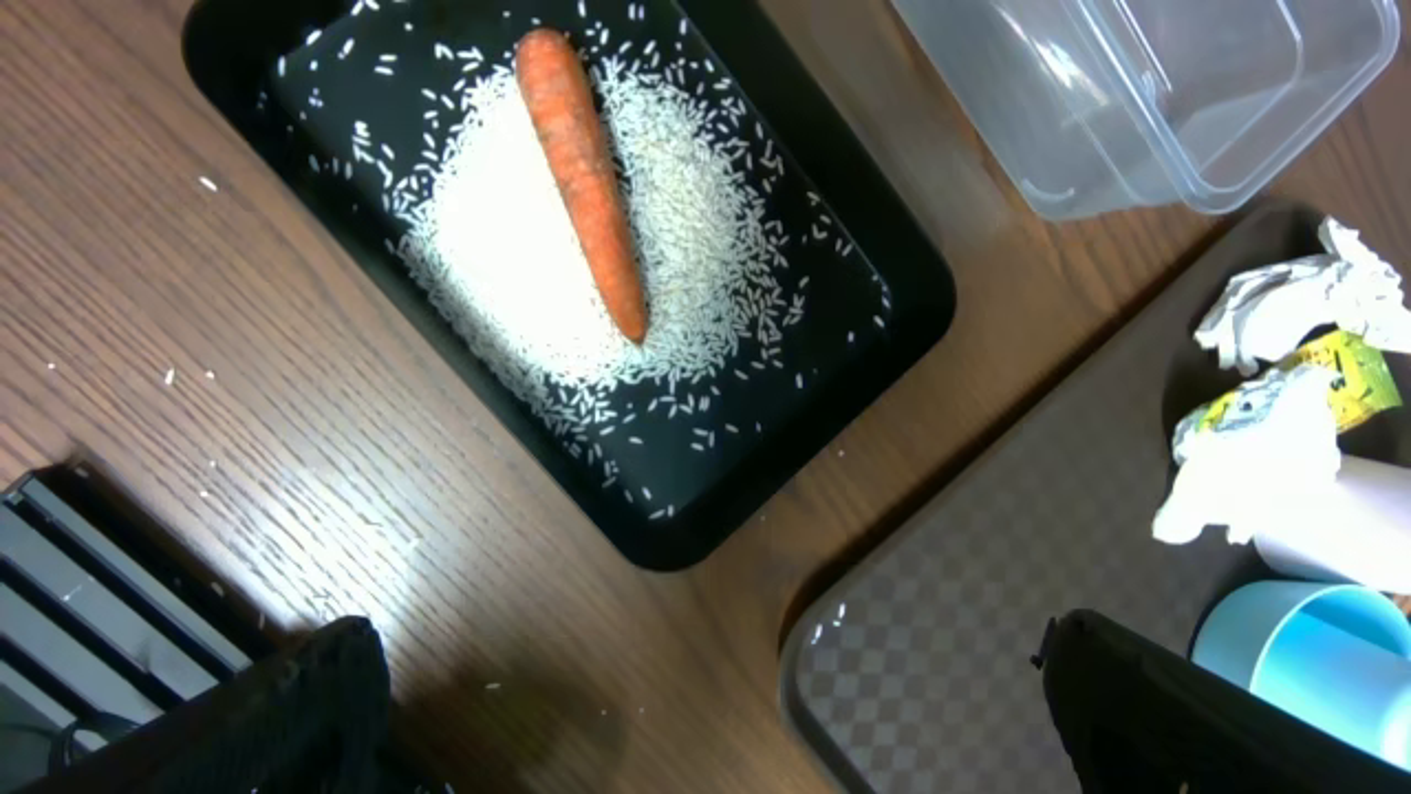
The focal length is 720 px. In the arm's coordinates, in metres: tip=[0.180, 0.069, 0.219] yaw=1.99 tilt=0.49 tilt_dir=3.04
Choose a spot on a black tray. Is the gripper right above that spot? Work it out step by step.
Black tray: pixel (878, 276)
Going straight down, the gripper lands at: (574, 457)
Offset right in the image ≈ 0.142 m
Offset up in the image ≈ 0.085 m
Image right, in the arm's axes = (cos(yaw), sin(yaw)) = (cos(1.99), sin(1.99)) = (-0.407, 0.913)
Image up, in the arm's axes = (-sin(yaw), cos(yaw)) = (-0.913, -0.407)
Move = offset right × image right + offset up × image up = 0.142 × (-0.407, 0.913) + 0.085 × (-0.913, -0.407) = (-0.135, 0.095) m
Target = tip + move = (0.180, 0.069) + (-0.135, 0.095) = (0.045, 0.164) m
Length of the move = √((-0.135)² + 0.095²) = 0.165 m
Lined up (within 0.02 m)? 0.165 ≥ 0.02, so no
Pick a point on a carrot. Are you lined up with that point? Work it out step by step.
Carrot: pixel (552, 76)
Going straight down, the gripper lands at: (574, 457)
Offset right in the image ≈ -0.012 m
Offset up in the image ≈ 0.153 m
Image right, in the arm's axes = (cos(yaw), sin(yaw)) = (cos(1.99), sin(1.99)) = (-0.407, 0.913)
Image up, in the arm's axes = (-sin(yaw), cos(yaw)) = (-0.913, -0.407)
Move = offset right × image right + offset up × image up = -0.012 × (-0.407, 0.913) + 0.153 × (-0.913, -0.407) = (-0.135, -0.073) m
Target = tip + move = (0.180, 0.069) + (-0.135, -0.073) = (0.045, -0.004) m
Length of the move = √((-0.135)² + (-0.073)²) = 0.153 m
Lined up (within 0.02 m)? 0.153 ≥ 0.02, so no
